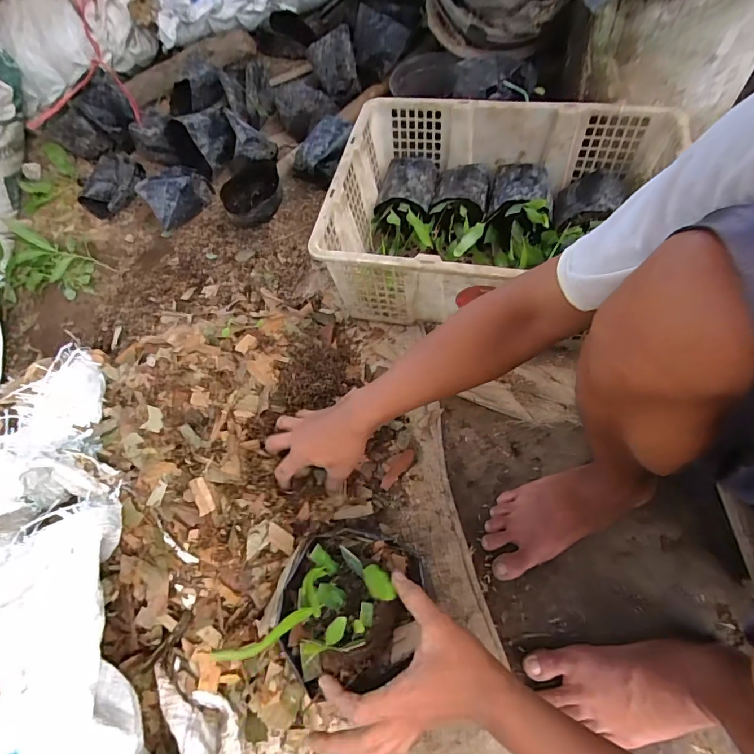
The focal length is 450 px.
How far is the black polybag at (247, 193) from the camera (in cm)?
83.0
